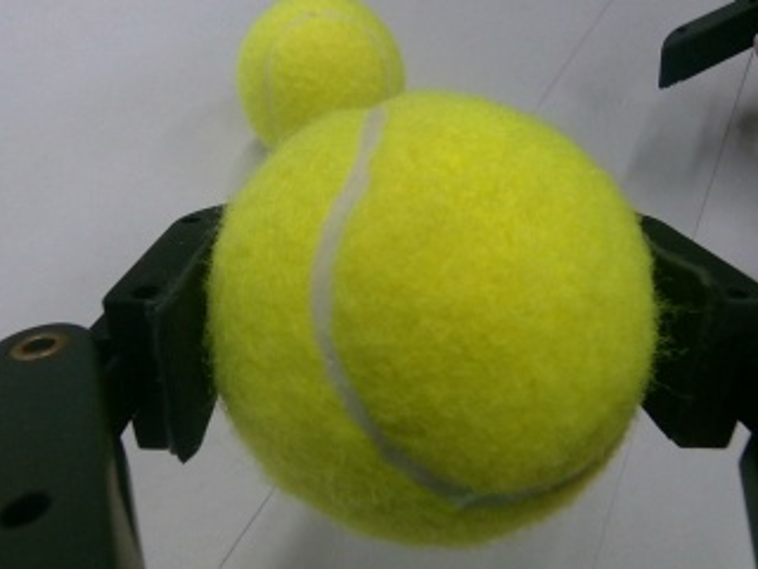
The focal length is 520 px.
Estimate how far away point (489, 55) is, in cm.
29.3
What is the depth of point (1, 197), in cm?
19.9
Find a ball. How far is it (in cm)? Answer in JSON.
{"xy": [320, 65], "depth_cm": 17.7}
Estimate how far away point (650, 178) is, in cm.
25.1
